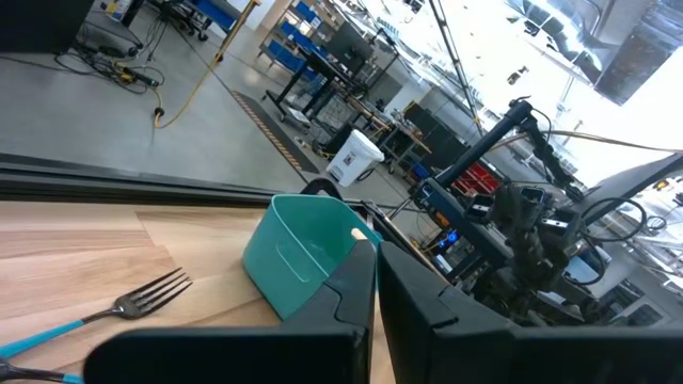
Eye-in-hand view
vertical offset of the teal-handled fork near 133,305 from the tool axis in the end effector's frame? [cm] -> Down 10.5 centimeters
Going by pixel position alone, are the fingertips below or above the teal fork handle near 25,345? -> Above
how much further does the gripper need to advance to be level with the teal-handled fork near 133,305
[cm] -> 11.0 centimeters
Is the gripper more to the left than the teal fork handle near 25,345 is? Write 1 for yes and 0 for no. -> 0
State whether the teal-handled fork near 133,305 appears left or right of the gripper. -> Left
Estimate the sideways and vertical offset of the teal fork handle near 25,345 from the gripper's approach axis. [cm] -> Left 18.6 centimeters, down 8.6 centimeters
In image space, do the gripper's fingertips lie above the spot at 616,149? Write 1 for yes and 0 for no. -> 0
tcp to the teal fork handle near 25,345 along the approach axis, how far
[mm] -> 52 millimeters
